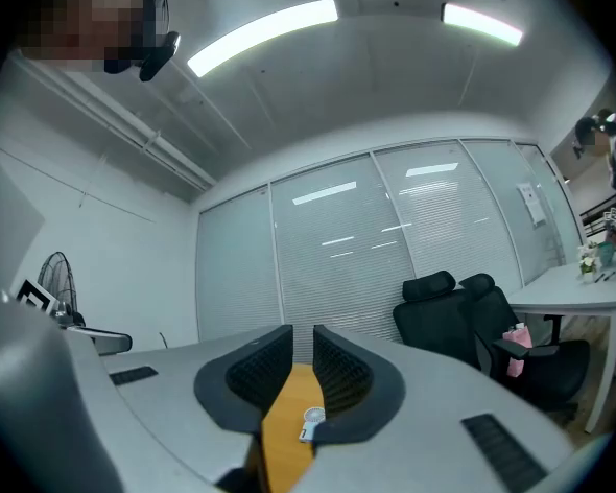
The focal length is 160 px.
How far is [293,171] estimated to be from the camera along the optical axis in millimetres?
1609

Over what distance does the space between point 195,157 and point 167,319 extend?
8.063 feet

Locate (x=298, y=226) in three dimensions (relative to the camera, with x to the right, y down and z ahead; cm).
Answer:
(-9.2, -18.8, 144.7)

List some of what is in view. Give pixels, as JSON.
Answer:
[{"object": "fan", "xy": [312, 422]}]

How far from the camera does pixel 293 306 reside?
1.27m

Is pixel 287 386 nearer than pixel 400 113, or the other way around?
pixel 287 386

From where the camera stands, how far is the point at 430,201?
1155mm

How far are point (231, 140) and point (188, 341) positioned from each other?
298.6 centimetres

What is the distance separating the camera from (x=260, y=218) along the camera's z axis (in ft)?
5.23

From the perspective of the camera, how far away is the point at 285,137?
1.83 metres

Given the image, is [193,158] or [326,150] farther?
[193,158]

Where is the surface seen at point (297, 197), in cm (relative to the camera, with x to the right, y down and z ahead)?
(-10.8, -48.4, 153.2)

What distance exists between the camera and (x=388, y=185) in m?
1.30

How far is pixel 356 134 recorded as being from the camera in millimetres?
1543

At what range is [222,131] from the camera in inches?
80.39

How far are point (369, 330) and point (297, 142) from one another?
2113mm

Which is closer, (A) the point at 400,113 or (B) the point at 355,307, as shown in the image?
(B) the point at 355,307

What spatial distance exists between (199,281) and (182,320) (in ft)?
1.67
